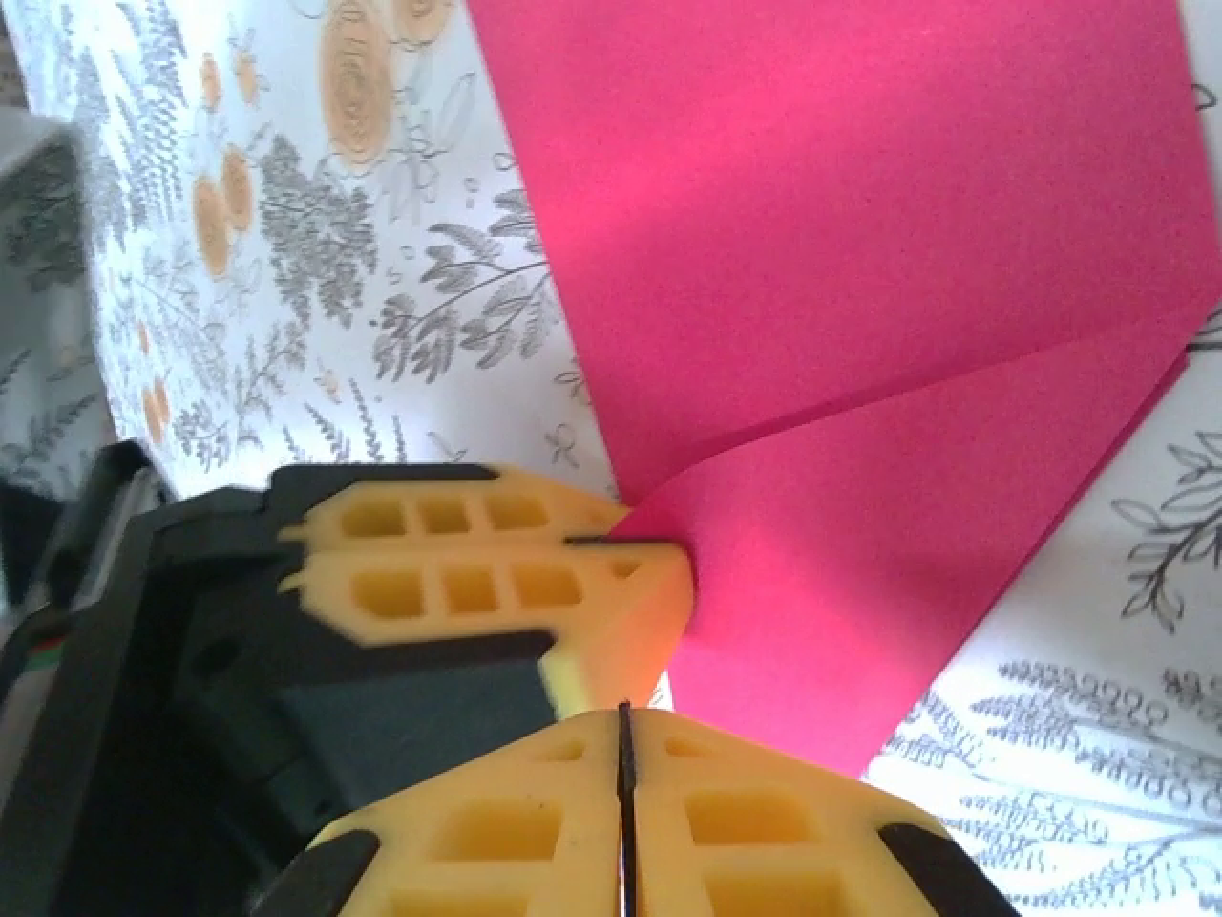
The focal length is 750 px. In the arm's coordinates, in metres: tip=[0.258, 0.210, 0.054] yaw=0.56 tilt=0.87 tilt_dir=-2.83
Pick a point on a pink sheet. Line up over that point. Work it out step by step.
Pink sheet: pixel (816, 209)
Spot straight below the gripper: (809, 639)
Gap right in the image ≈ -0.002 m
Gap up in the image ≈ 0.065 m
Image right, in the arm's axes = (cos(yaw), sin(yaw)) = (cos(0.56), sin(0.56)) = (0.847, 0.531)
Image up, in the arm's axes = (-sin(yaw), cos(yaw)) = (-0.531, 0.847)
Move = gap right · image right + gap up · image up = -0.002 · (0.847, 0.531) + 0.065 · (-0.531, 0.847) = (-0.036, 0.054) m
Goal = tip + move = (0.258, 0.210) + (-0.036, 0.054) = (0.222, 0.264) m
Distance to move = √((-0.036)² + 0.054²) = 0.065 m
Already lined up (within 0.02 m)? 0.065 ≥ 0.02, so no
